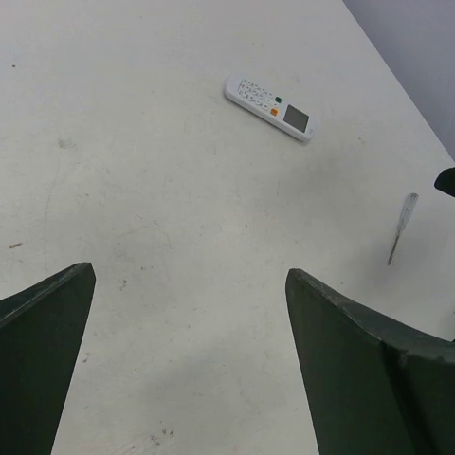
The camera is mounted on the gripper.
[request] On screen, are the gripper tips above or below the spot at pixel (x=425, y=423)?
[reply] above
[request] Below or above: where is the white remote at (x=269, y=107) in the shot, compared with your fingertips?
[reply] above
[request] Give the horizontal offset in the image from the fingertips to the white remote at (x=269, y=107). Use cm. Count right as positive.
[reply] 9.5
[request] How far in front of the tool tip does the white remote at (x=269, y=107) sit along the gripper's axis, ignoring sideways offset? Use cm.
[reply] 38.5
